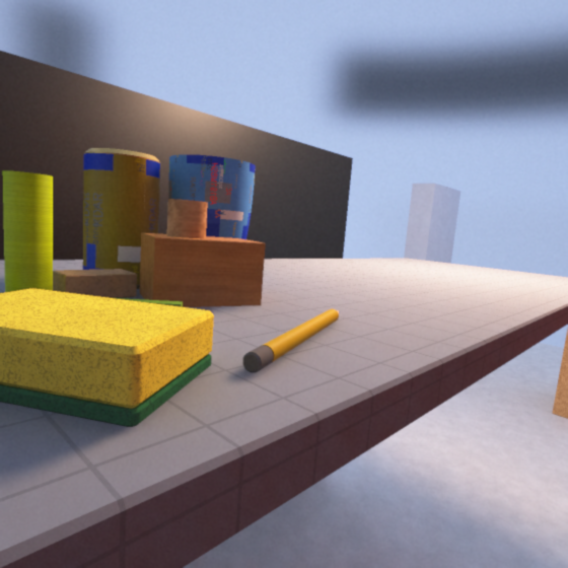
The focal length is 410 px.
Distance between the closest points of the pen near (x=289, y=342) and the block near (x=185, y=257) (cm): 6 centimeters
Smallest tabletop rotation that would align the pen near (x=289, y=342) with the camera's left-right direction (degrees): 67°
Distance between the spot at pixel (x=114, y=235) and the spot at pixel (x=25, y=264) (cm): 9 centimeters
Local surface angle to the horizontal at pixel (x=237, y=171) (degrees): 90°
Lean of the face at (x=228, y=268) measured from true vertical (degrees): 0°
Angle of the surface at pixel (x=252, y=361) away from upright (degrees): 1°
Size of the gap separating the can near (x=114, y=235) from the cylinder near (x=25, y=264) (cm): 6 centimeters
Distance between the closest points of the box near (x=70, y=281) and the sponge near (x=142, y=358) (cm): 9 centimeters
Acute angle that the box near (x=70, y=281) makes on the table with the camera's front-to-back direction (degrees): 44°
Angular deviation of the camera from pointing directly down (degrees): 82°
